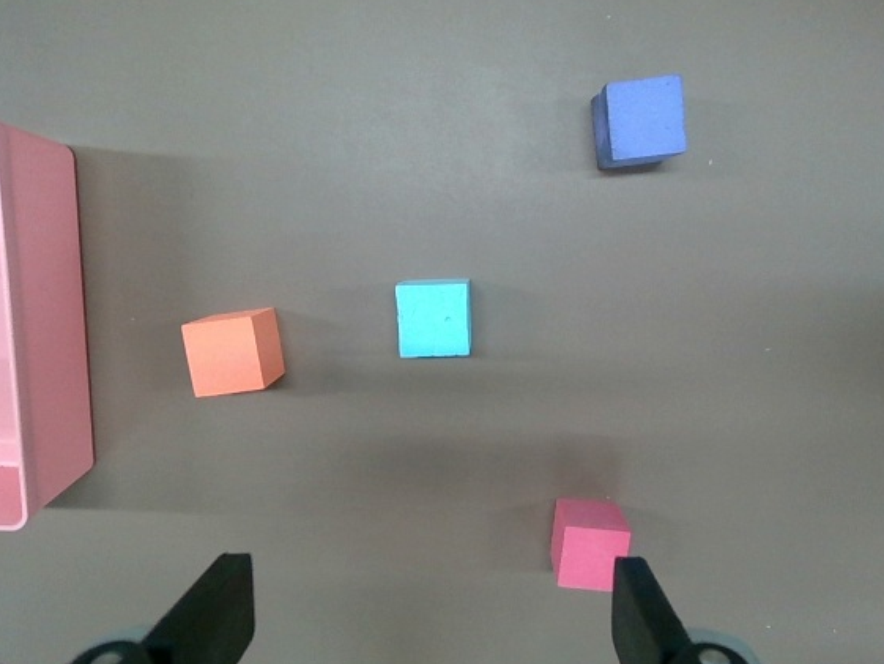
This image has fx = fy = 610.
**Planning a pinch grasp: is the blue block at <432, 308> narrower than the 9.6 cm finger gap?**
Yes.

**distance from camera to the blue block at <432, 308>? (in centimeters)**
49.6 cm.

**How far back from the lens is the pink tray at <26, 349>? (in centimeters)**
47.3 cm.

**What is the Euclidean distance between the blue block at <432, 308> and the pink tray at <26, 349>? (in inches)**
12.6 in.

